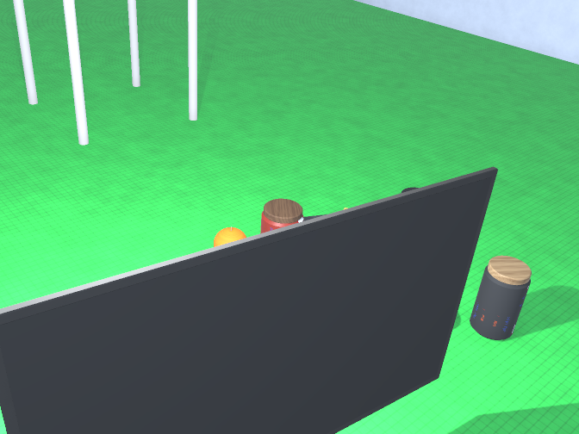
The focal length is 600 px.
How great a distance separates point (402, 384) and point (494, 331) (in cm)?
36.8

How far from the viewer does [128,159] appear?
169.6 cm

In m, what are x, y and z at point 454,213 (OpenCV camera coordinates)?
(0.199, -0.005, 0.714)

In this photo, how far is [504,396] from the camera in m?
1.026

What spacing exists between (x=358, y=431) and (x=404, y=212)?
446 millimetres

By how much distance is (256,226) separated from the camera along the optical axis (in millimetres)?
1443

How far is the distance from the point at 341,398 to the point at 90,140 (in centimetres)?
129.7

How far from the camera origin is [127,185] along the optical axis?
1.566m

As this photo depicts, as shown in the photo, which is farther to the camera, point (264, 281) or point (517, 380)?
point (517, 380)

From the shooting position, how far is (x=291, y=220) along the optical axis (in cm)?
121.9

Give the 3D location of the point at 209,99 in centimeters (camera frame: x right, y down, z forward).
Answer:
(-28.9, -42.7, 216.5)

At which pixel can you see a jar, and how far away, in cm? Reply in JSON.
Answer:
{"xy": [501, 297], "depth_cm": 109.5}

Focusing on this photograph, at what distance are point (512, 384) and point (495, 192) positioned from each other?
77.0 cm

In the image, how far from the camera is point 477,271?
1348mm

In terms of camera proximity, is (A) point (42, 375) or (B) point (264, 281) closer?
(A) point (42, 375)

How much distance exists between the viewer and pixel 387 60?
2.799 m

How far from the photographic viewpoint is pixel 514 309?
1107mm

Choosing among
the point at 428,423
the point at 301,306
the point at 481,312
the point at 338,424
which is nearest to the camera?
the point at 301,306
